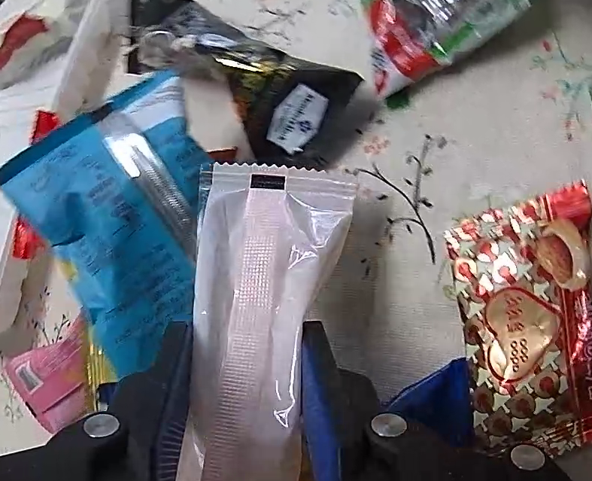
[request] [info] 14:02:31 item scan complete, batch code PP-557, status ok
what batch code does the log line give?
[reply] PP-557
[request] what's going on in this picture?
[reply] a gripper with dark fingers is positioned around a pale wrapped packet, with other colorful snack packets scattered about.
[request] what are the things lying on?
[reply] a light cloth with a floral print
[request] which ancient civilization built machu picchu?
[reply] the inca
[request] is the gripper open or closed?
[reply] partly open, fingers apart
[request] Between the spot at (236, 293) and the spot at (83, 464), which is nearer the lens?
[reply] the spot at (83, 464)
